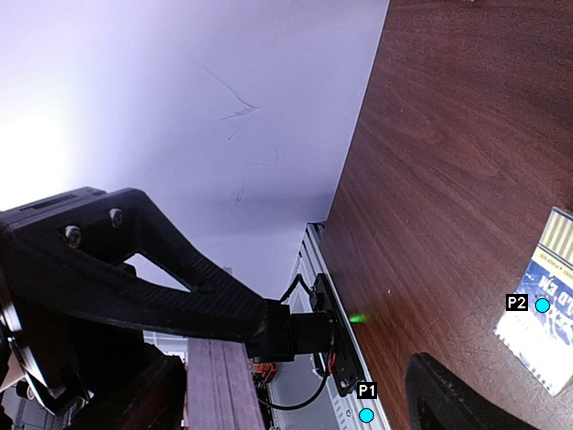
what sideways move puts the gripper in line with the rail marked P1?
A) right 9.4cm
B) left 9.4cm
A)
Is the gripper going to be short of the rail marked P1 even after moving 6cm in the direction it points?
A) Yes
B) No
A)
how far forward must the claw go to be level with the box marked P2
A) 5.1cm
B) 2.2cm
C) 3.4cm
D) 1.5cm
C)
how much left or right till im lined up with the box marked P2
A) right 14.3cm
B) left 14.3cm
A)
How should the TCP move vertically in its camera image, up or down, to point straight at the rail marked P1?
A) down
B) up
A)
